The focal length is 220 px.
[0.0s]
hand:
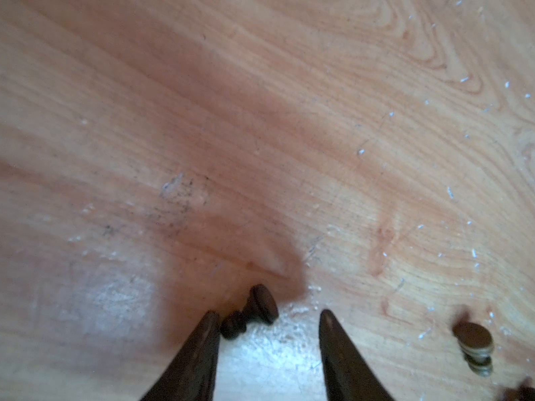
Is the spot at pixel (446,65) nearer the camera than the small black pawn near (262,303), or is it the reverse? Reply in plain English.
Depth-wise, of the spot at pixel (446,65) and the small black pawn near (262,303), the nearer is the small black pawn near (262,303).
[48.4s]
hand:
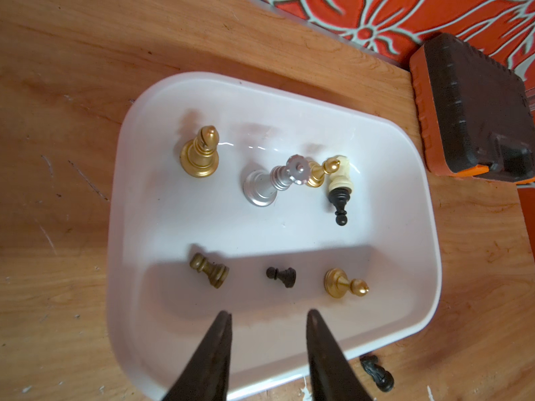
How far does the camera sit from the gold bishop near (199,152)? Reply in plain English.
The scene depth at the gold bishop near (199,152) is 0.151 m.
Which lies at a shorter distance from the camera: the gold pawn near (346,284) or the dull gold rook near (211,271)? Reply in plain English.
Of the dull gold rook near (211,271) and the gold pawn near (346,284), the one nearer the lens is the dull gold rook.
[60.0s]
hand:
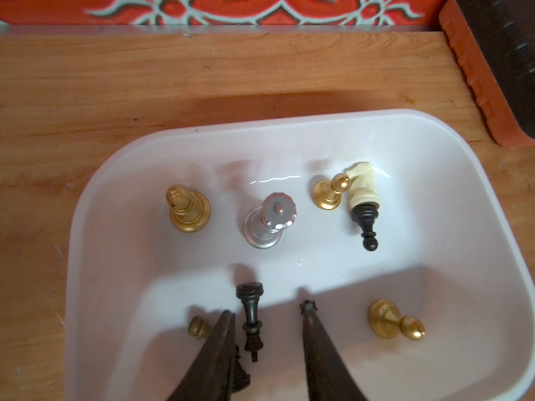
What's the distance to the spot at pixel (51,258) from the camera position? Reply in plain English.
Along the camera's viewing axis, the spot at pixel (51,258) is 0.158 m out.
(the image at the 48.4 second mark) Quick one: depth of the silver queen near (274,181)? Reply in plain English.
The silver queen near (274,181) has a depth from the camera of 0.160 m.
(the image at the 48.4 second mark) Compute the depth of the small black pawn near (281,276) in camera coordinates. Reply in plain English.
The small black pawn near (281,276) appears at a camera distance of 0.190 m.
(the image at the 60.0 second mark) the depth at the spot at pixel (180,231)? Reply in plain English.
The distance between the camera and the spot at pixel (180,231) comes out to 0.169 m.
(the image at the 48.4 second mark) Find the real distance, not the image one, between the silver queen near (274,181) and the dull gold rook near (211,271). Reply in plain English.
The actual distance between the silver queen near (274,181) and the dull gold rook near (211,271) is close to 0.078 m.
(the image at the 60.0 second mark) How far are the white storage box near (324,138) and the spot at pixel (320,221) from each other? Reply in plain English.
The estimated distance from the spot at pixel (320,221) to the white storage box near (324,138) is 0.066 m.
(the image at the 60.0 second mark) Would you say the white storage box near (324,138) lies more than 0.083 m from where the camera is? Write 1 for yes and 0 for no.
1
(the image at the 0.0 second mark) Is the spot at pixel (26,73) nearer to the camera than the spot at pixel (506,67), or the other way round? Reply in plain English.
Out of the spot at pixel (506,67) and the spot at pixel (26,73), closest to the camera is the spot at pixel (26,73).
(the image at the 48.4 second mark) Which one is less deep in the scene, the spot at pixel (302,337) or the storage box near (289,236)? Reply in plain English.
For the spot at pixel (302,337) versus the storage box near (289,236), closer to the camera is the spot at pixel (302,337).
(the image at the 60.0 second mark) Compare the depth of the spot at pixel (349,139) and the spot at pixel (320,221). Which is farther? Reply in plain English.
Checking the spot at pixel (349,139) against the spot at pixel (320,221), the farther from the camera turns out to be the spot at pixel (320,221).
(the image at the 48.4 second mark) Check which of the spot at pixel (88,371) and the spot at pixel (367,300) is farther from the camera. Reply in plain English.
Of the spot at pixel (88,371) and the spot at pixel (367,300), the more remote from the camera is the spot at pixel (367,300).
